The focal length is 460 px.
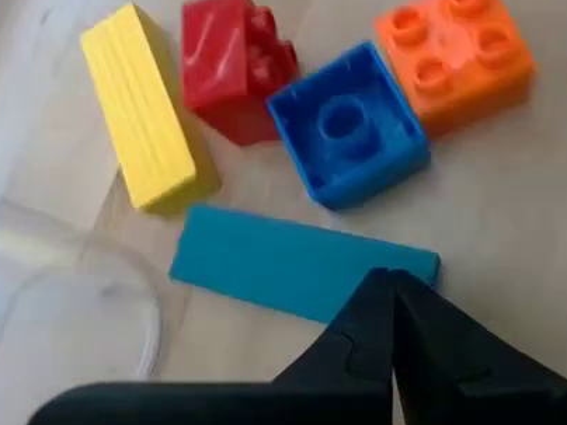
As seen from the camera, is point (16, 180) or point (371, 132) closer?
point (371, 132)

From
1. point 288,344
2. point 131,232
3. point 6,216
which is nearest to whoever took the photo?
point 288,344

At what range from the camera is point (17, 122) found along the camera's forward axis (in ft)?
0.63

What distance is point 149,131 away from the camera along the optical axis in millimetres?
148

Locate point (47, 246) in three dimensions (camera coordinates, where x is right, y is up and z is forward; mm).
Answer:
(-83, -12, 172)

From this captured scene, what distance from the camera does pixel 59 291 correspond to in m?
0.17

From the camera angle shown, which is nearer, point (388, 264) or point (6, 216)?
point (388, 264)

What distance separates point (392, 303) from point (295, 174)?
66mm

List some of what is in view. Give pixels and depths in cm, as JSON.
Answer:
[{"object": "red block", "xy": [229, 63], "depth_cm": 12.2}, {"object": "blue block", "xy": [344, 126], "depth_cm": 11.9}, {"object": "orange block", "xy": [456, 46], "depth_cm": 11.0}, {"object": "yellow bar", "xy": [143, 108], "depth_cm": 15.1}, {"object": "teal bar", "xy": [271, 264], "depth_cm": 12.8}]

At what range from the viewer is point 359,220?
130 millimetres

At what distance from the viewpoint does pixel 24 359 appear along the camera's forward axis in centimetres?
16.5

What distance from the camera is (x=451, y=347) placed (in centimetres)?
6.5

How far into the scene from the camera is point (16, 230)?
0.18m

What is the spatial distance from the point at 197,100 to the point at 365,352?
0.274 feet

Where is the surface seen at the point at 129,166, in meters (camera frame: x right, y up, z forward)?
(-0.047, 0.014, 0.148)

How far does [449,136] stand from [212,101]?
66 millimetres

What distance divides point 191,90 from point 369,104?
0.05 meters

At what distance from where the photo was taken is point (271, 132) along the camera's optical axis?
141mm
